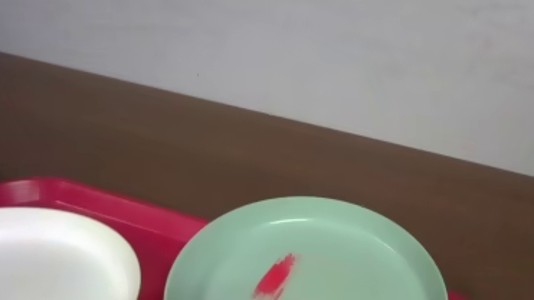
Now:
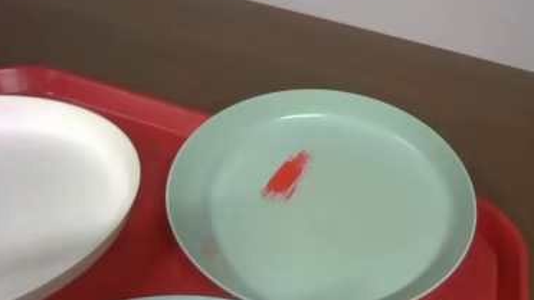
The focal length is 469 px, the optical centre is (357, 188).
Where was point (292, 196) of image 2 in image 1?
[280, 297]
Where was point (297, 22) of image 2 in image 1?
[285, 128]
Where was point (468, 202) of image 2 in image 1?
[441, 299]
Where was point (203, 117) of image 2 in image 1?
[200, 223]
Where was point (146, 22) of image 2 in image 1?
[147, 131]
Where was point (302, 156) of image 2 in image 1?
[290, 258]
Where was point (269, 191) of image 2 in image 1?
[259, 292]
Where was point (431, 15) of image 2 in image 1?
[407, 120]
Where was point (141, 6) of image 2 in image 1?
[143, 116]
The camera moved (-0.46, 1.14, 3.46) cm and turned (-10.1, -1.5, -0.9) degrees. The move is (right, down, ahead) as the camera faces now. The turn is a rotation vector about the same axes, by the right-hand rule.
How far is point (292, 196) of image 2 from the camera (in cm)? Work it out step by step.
Match in image 1: (280, 297)
Lens distortion: small
Without the rotation = (280, 297) rotated by (10.1, 1.5, 0.9) degrees = (293, 211)
Parallax in y = 211 − 196 = 15 px
Pixels from centre = 211 − 188 = 23 px
Depth = (focal length × move down − pixels from centre × move ahead) / parallax = (469 × 1.14 − 23 × 3.46) / 15 = (534.66 − 79.58) / 15 = 455.08 / 15 = 30.3 cm
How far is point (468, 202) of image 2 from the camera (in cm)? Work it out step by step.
Match in image 1: (441, 299)
Lens distortion: small
Without the rotation = (441, 299) rotated by (10.1, 1.5, 0.9) degrees = (450, 216)
Parallax in x = 450 − 468 = -18 px
Pixels from centre = 450 − 357 = 93 px
Depth = (focal length × move right − pixels from centre × move ahead) / parallax = (469 × (-0.46) − 93 × 3.46) / (-18) = (-215.74 − 321.78) / (-18) = -537.52 / (-18) = 29.9 cm
